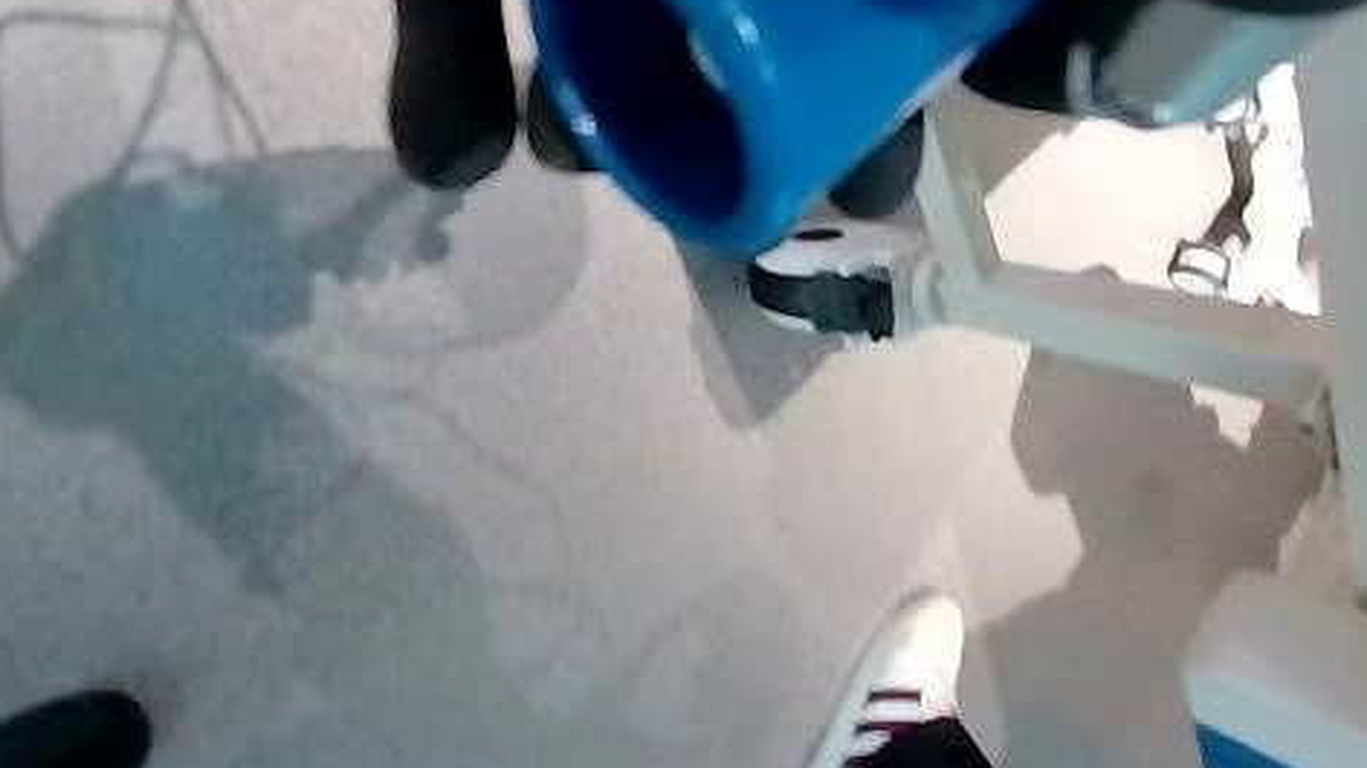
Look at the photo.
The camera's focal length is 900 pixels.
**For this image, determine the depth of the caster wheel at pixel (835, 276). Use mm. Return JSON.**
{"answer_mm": 653}

